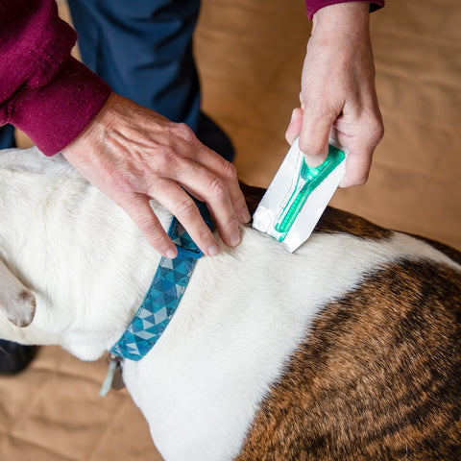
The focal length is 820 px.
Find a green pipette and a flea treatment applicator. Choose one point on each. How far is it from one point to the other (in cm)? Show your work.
Green pipette: at (305, 189), depth ≈ 62.9 cm
Flea treatment applicator: at (299, 196), depth ≈ 62.9 cm
Offset across the image ≈ 0.7 cm
Depth offset = 62.9 − 62.9 = 0.0 cm
Total distance = √(offset across the image² + depth offset²) = √(0.7² + 0.0²) = 0.7 cm
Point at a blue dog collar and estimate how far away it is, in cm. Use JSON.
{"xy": [157, 300], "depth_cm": 59.9}
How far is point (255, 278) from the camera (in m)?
0.621
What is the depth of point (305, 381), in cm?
60.4
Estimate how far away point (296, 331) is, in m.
0.610
